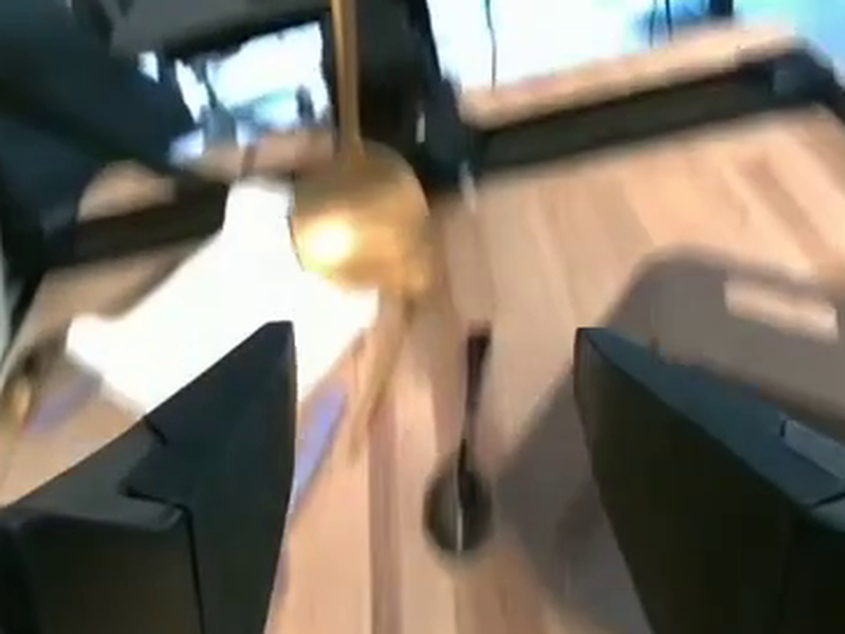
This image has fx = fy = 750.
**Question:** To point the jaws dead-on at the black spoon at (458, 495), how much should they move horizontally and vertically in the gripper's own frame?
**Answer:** 0.032m right, 0.241m down.

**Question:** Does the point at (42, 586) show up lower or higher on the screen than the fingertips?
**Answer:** Lower.

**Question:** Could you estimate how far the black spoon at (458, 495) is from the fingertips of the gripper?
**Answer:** 0.350m.

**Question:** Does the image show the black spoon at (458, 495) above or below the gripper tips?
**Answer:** Below.

